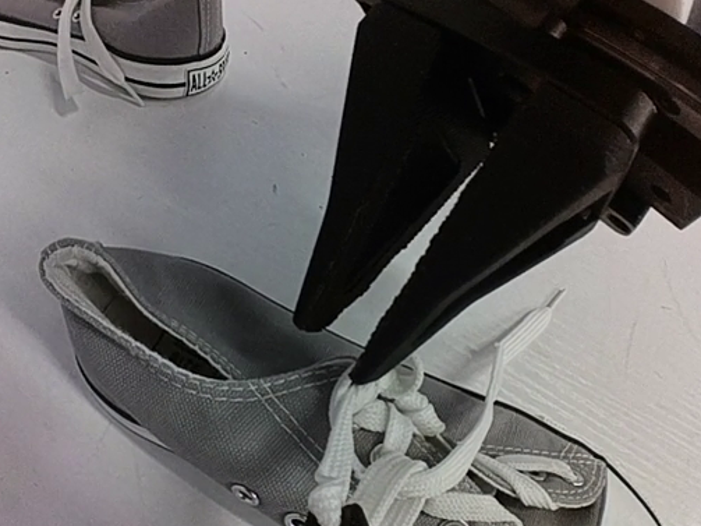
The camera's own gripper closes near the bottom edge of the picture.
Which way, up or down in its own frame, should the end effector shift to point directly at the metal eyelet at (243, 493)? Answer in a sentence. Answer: Go down.
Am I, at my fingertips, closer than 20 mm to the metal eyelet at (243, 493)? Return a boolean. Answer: False
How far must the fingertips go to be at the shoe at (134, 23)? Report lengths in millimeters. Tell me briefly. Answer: Something like 244 mm.
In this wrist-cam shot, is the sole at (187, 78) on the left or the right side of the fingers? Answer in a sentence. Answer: Pretty sure it's left.
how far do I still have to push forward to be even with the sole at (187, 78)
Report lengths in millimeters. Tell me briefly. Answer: Close to 195 mm.
